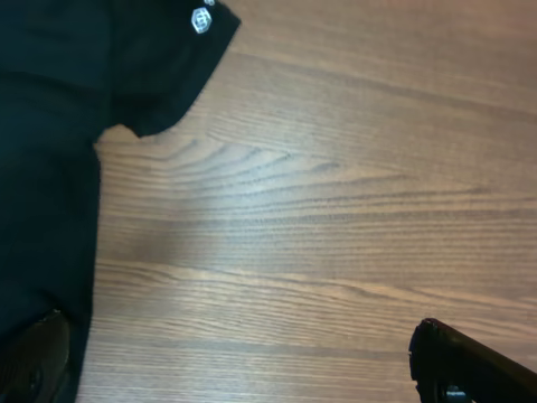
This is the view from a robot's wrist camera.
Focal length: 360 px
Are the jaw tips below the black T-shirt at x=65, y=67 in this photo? Yes.
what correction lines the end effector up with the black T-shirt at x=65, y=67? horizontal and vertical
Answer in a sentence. To line the gripper up with the black T-shirt, it should move 14.6 cm left and 4.1 cm up.
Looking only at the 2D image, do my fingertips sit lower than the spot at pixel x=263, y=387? No.
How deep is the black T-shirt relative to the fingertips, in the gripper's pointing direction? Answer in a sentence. The approach-axis offset between the TCP and the black T-shirt is 24.5 cm.
